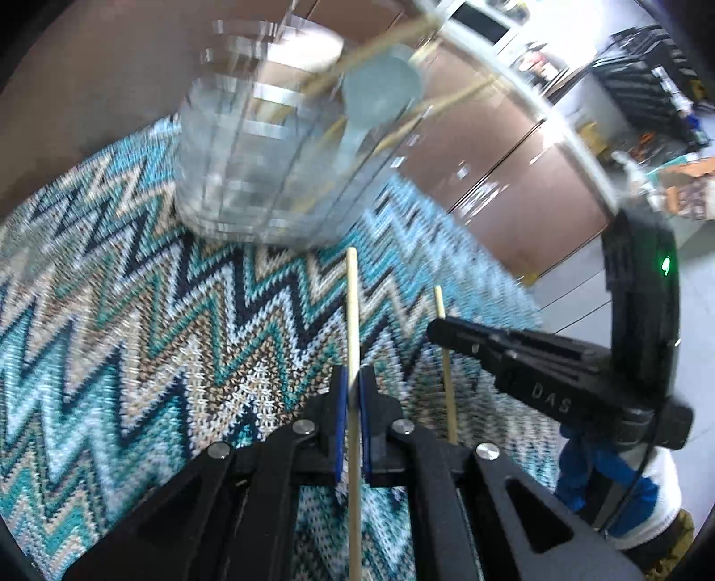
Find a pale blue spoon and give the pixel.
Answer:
(380, 90)

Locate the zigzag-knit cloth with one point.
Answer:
(134, 335)

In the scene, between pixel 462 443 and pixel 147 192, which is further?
pixel 462 443

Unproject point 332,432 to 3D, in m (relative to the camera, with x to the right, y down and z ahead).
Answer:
(-0.006, 0.039, 0.075)

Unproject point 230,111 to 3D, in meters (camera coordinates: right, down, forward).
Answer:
(-0.055, -0.085, 0.092)

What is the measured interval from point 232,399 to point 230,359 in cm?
2.3

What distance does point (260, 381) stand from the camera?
14.1 cm

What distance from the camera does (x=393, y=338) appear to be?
0.667 ft

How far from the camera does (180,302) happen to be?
0.14m

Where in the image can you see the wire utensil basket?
[264,179]

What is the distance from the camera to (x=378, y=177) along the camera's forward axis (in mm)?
155

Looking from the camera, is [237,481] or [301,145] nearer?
[237,481]

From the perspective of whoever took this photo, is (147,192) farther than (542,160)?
No

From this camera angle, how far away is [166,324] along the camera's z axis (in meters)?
0.13

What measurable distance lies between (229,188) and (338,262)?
0.345ft

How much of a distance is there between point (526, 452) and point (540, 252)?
0.90m

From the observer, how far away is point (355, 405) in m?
0.11

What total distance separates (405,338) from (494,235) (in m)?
0.90

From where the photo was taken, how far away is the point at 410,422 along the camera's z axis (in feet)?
0.26

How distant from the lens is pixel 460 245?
0.34 m
